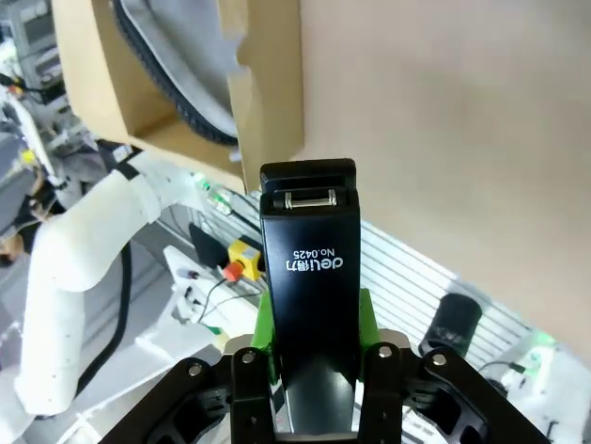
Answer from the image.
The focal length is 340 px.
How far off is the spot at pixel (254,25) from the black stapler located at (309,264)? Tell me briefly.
That's roughly 17.5 cm.
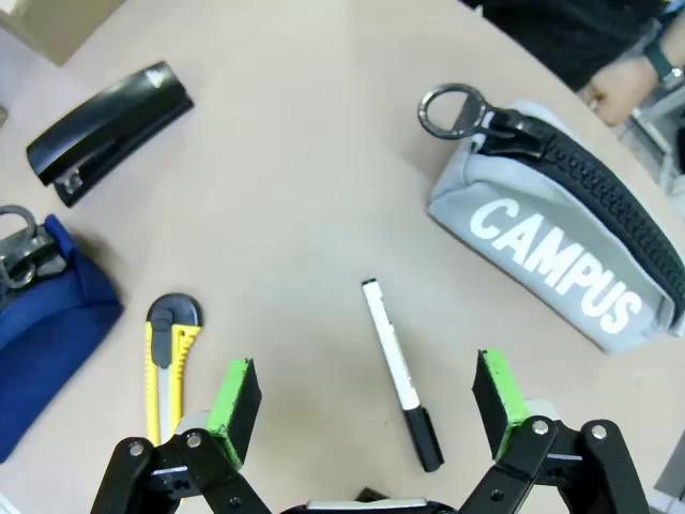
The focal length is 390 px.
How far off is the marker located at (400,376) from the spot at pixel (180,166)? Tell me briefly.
That's roughly 20.3 cm.
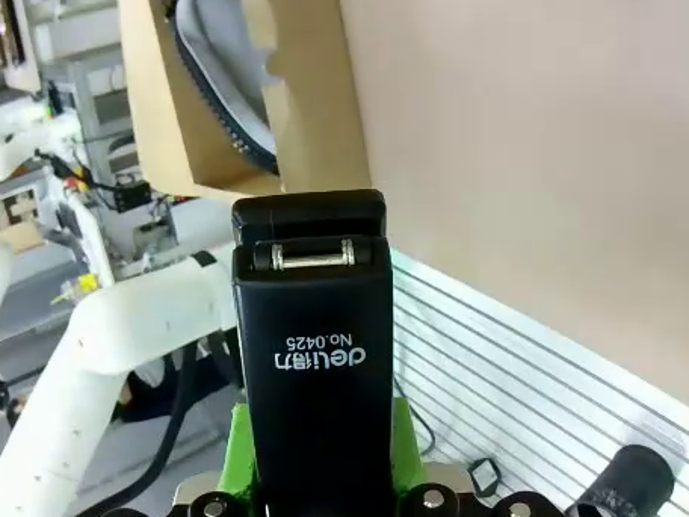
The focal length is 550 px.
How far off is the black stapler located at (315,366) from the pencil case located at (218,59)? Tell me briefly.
That's roughly 40.2 cm.
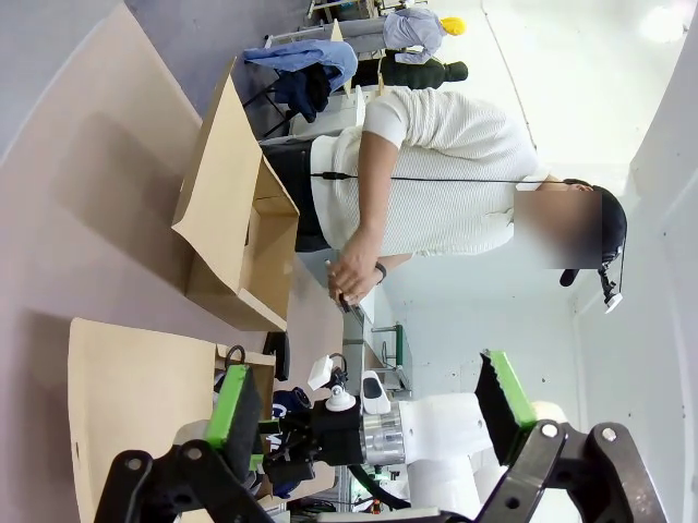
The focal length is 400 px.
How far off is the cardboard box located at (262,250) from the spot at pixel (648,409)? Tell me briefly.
That's roughly 284.4 cm.
